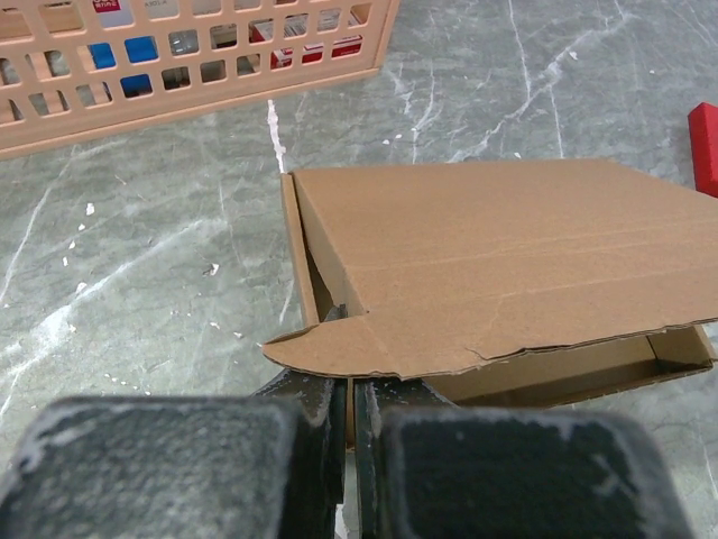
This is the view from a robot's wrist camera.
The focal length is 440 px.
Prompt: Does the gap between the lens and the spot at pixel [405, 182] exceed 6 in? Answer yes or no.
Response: yes

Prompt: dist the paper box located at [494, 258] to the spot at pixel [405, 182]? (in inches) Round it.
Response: 3 in

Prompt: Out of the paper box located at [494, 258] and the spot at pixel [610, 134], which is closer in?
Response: the paper box located at [494, 258]

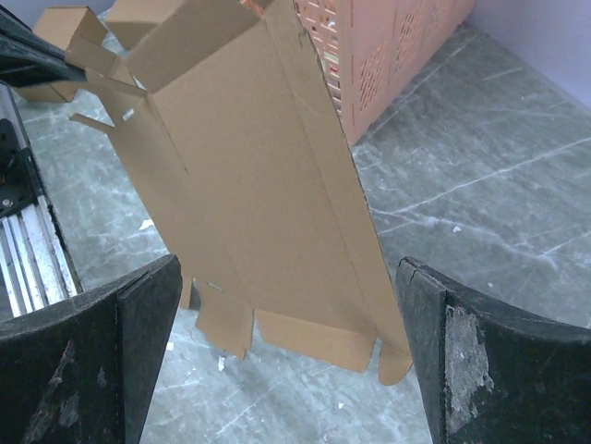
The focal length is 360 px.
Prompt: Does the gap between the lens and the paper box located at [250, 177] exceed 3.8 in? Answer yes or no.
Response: yes

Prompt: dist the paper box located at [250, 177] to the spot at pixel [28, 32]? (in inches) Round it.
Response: 9 in

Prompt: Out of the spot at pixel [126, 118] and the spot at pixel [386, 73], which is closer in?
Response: the spot at pixel [126, 118]

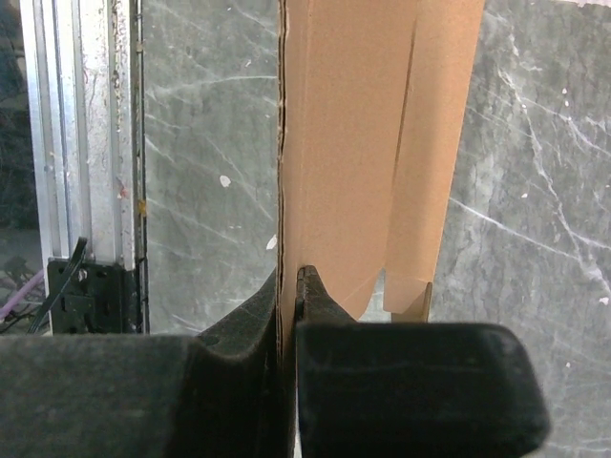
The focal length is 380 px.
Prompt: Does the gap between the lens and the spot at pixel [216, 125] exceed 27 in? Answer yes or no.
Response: no

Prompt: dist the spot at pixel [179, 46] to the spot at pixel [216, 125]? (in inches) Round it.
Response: 3 in

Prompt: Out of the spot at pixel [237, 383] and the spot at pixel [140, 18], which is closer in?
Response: the spot at pixel [237, 383]

